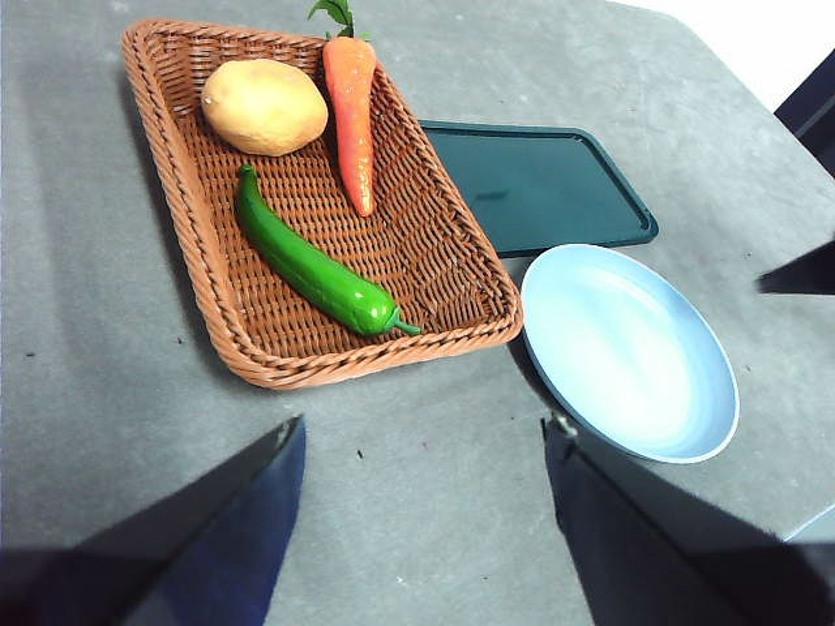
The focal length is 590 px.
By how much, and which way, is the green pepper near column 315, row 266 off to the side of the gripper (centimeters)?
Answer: left by 6.9
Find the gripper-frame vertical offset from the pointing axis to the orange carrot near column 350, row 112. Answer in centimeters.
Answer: up by 5.7
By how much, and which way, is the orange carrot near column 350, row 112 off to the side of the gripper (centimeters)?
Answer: left by 5.7
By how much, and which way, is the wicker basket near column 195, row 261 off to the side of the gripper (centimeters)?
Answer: left by 12.3
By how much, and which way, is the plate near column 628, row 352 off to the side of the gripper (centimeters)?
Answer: right by 16.5
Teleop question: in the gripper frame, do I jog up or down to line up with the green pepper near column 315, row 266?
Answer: down
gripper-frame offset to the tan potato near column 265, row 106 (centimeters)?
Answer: left by 10.8; up by 6.2; forward by 31.1
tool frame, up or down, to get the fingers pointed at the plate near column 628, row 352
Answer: down
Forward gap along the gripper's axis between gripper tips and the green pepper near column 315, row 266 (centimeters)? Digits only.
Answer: 24.0
